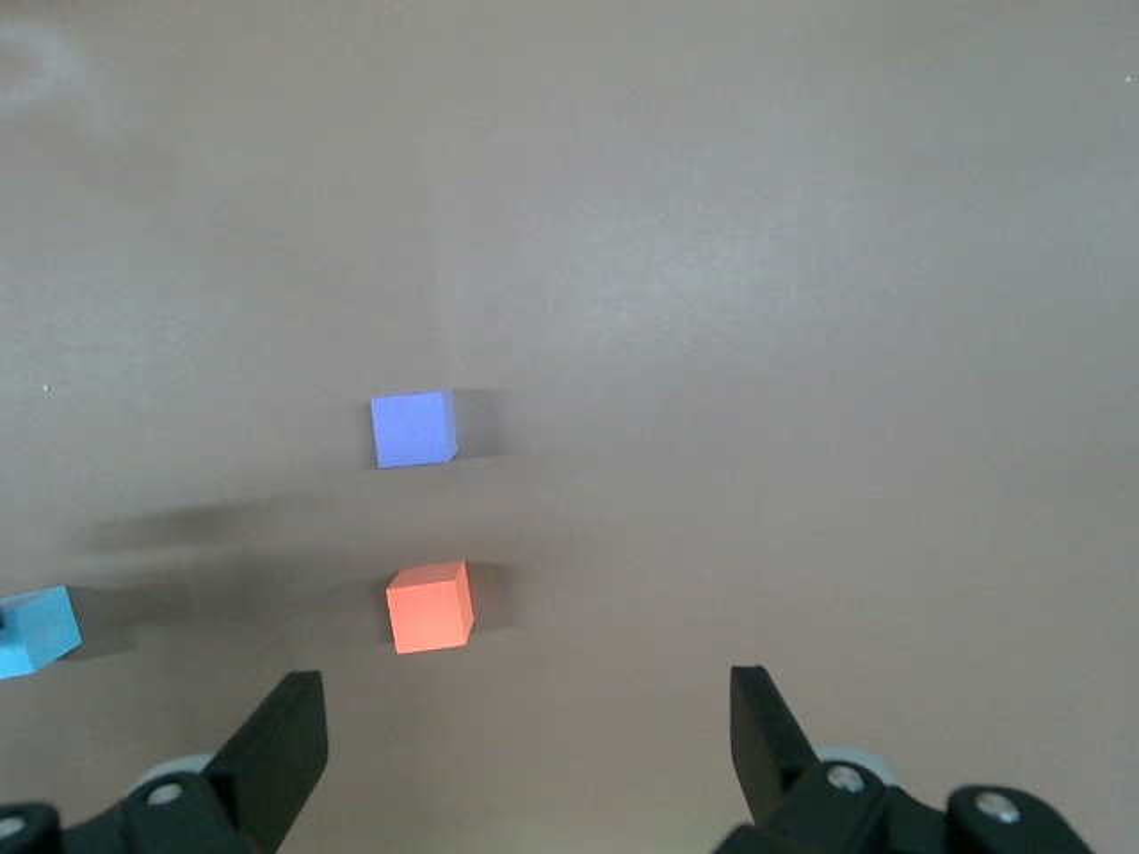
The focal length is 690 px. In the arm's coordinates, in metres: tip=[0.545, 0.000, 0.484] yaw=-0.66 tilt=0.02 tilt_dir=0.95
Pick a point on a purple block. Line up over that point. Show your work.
Purple block: pixel (413, 429)
Spot straight below the gripper: (558, 442)
Error right in the image: about -0.119 m
Error up in the image: about 0.020 m
Image right, in the arm's axes = (cos(yaw), sin(yaw)) = (cos(-0.66), sin(-0.66)) = (0.790, -0.613)
Image up, in the arm's axes = (-sin(yaw), cos(yaw)) = (0.613, 0.790)
Move = error right * image right + error up * image up = -0.119 * (0.790, -0.613) + 0.020 * (0.613, 0.790) = (-0.082, 0.089) m
Goal = tip + move = (0.545, 0.000) + (-0.082, 0.089) = (0.463, 0.089) m
Length of the move = sqrt((-0.082)^2 + 0.089^2) = 0.121 m
Already lined up (within 0.02 m)? 0.121 >= 0.02, so no
